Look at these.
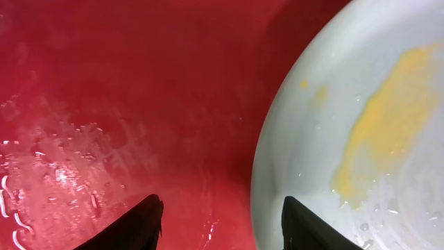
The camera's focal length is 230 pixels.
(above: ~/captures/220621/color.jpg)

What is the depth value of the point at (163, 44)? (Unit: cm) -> Approx. 11.3 centimetres
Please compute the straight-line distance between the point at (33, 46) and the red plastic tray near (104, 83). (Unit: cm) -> Approx. 5.2 centimetres
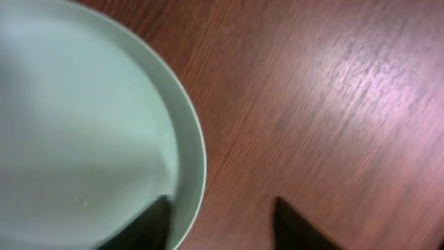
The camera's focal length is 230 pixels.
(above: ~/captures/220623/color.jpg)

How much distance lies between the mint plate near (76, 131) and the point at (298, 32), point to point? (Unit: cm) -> Approx. 17.1 centimetres
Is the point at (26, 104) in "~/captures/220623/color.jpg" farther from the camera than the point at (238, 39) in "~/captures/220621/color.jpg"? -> Yes
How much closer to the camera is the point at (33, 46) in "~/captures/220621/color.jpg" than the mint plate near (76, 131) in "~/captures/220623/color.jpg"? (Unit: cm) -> 2.7 centimetres
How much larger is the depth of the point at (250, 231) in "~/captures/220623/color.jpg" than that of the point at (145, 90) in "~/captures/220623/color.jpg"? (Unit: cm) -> Approx. 3.3 centimetres
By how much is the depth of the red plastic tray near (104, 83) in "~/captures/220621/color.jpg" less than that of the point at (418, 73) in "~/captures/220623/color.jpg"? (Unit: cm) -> 5.2 centimetres
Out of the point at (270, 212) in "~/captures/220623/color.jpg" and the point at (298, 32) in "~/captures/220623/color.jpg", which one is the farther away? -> The point at (270, 212) in "~/captures/220623/color.jpg"
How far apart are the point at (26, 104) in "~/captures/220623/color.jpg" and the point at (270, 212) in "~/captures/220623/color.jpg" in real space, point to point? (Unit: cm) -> Approx. 19.5 centimetres
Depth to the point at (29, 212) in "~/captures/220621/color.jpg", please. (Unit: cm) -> Approx. 14.0 centimetres
